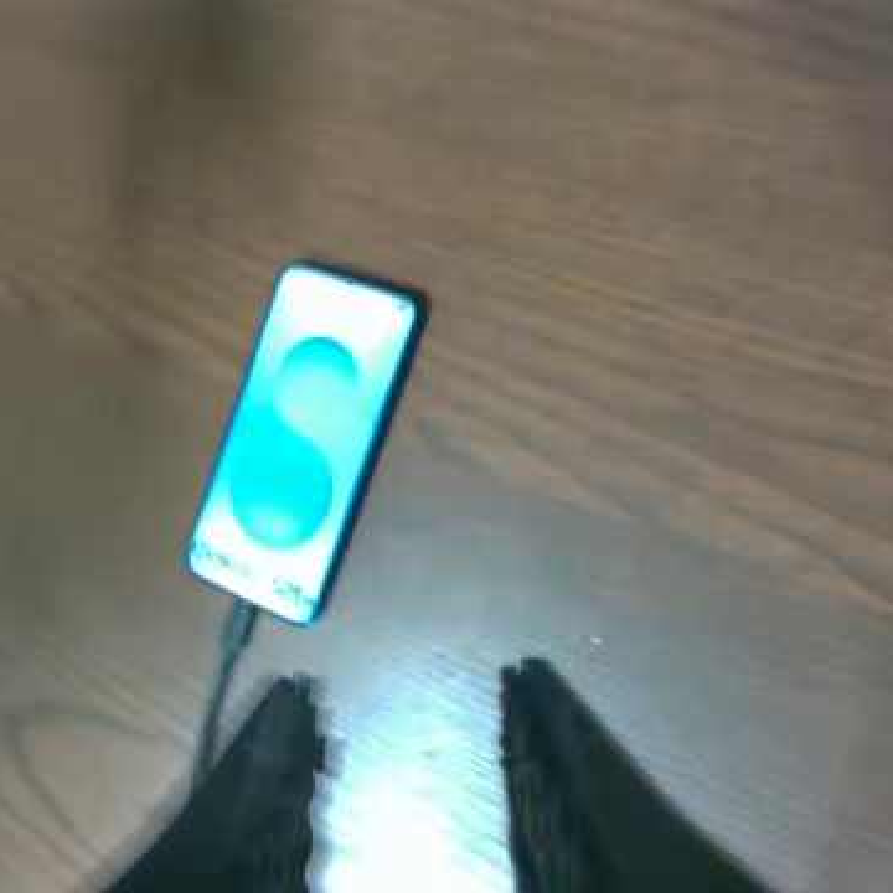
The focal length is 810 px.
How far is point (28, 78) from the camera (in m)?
0.459
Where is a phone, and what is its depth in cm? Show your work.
Position in the image: (346, 321)
Edge pixels: (250, 599), (359, 277)
Apparent span = √((359 - 250)² + (599 - 277)²) = 340 px
Real span ≈ 15.8 cm
Distance from the camera = focal length × real span / apparent span = 810 × 15.8 / 340 = 37.6 cm
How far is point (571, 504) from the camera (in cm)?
33.6
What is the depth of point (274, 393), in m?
0.380
